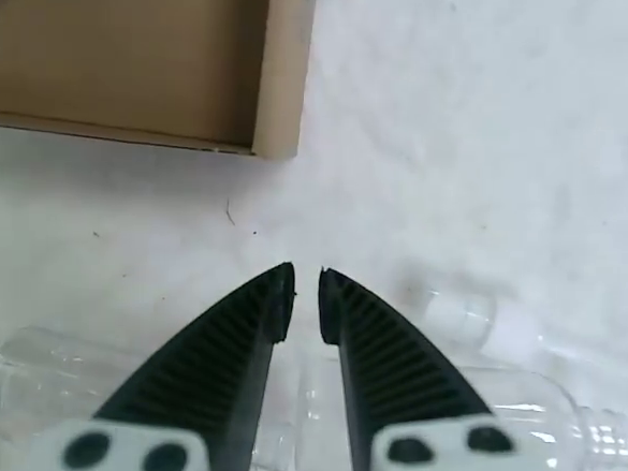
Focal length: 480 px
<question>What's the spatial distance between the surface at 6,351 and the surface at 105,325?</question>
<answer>~4.6cm</answer>
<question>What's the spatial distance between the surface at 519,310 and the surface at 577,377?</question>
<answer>~3.4cm</answer>
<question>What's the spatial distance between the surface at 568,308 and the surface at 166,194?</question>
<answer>~15.9cm</answer>
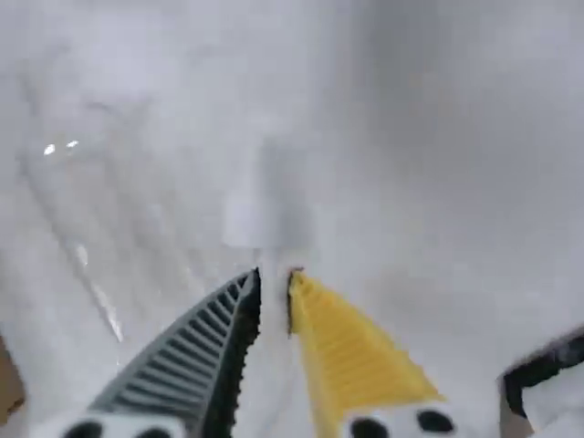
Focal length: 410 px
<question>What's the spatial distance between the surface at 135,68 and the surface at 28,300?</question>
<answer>~13.6cm</answer>
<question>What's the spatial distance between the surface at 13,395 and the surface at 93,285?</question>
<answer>~8.3cm</answer>
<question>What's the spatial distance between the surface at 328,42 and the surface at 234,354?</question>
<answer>~11.1cm</answer>
